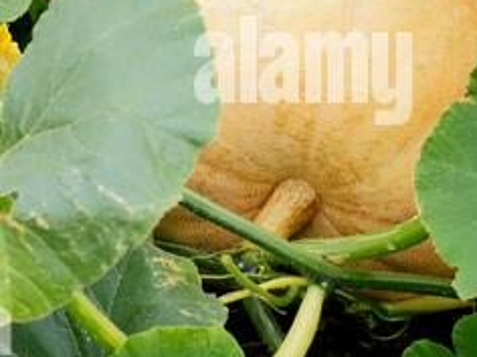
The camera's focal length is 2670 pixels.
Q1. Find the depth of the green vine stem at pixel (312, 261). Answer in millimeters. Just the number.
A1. 2405

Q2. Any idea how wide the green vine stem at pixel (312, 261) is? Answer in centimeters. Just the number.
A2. 1.7

